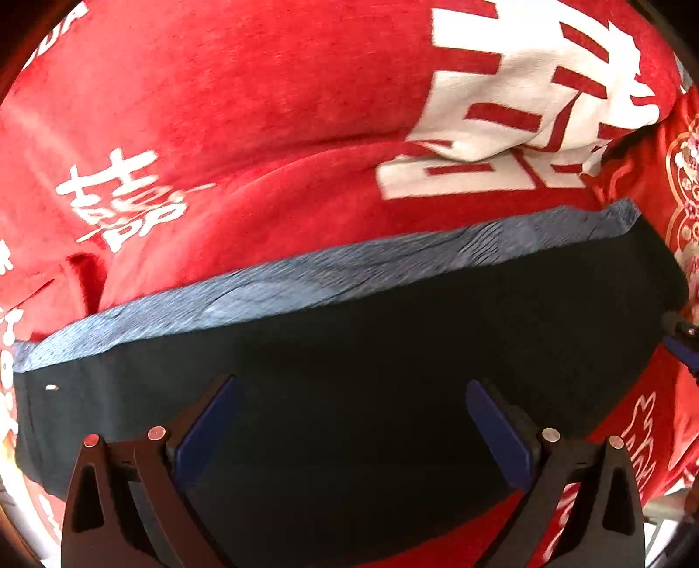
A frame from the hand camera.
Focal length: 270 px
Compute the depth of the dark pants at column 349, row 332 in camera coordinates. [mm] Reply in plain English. 152 millimetres or so.
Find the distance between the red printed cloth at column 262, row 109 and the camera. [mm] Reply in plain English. 143 millimetres or so.
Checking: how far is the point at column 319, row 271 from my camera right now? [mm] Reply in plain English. About 157 millimetres.
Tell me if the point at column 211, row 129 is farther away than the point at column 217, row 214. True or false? False
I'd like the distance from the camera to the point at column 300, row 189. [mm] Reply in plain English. 190 millimetres or so.
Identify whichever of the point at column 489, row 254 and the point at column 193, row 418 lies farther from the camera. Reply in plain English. The point at column 489, row 254 is the more distant one.
